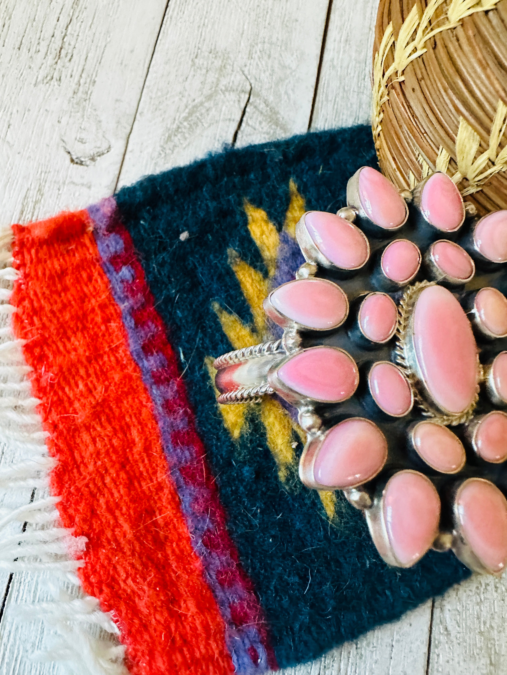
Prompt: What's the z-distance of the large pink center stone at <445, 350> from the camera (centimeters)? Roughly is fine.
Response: ~16 cm

